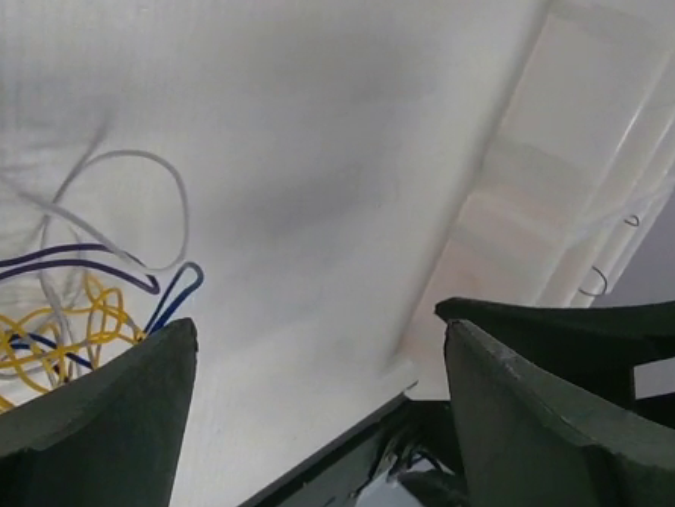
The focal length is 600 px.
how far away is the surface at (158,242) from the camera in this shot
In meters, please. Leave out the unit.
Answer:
0.222
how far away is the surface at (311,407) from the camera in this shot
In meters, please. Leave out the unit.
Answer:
0.418
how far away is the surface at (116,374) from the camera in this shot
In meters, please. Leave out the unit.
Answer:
0.103
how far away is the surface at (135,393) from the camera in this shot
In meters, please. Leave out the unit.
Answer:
0.101
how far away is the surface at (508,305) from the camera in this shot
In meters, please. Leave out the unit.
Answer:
0.269
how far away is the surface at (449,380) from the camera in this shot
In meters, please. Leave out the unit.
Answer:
0.143
